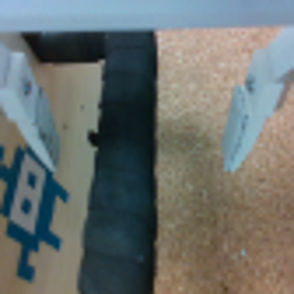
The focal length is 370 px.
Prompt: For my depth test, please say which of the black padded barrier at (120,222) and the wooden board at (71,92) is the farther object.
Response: the wooden board

